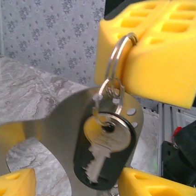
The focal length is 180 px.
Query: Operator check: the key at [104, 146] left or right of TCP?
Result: right
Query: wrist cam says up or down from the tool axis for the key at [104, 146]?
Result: up
